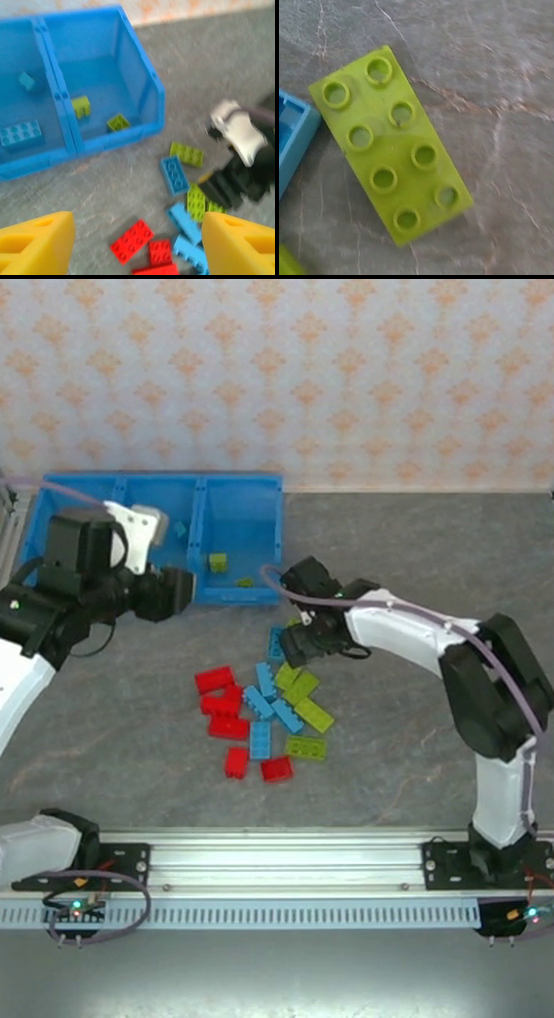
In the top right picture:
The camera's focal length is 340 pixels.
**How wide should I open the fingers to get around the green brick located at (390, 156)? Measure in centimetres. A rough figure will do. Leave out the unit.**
3

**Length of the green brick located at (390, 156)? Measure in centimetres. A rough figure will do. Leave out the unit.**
6

